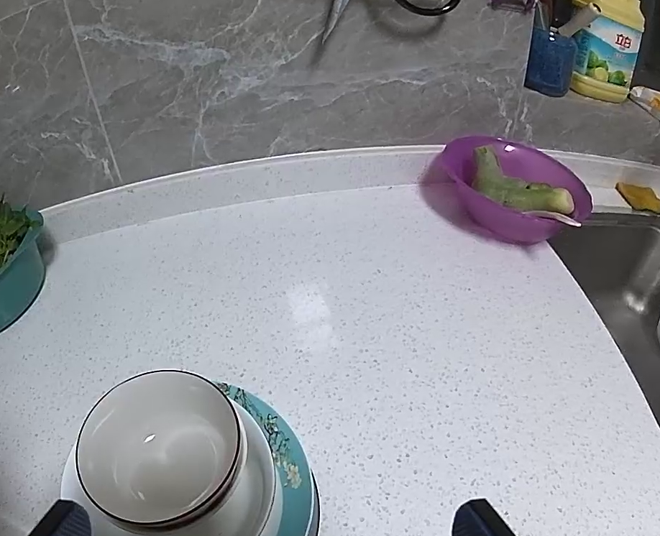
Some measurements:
### Of the two, pixel x=407, y=200 and pixel x=260, y=19, which one is farther back?
pixel x=407, y=200

### Of the two, pixel x=549, y=522 and pixel x=490, y=317, which one is farther back?
pixel x=490, y=317

### How far does the camera sit from pixel x=403, y=271 in centimeters?
69.2 cm

### Judging from the image, how far is pixel x=538, y=289 from pixel x=300, y=320 in centimeters?
40.4 cm

### How far back from the lens is pixel x=538, y=289 in centimeters?
68.5 cm

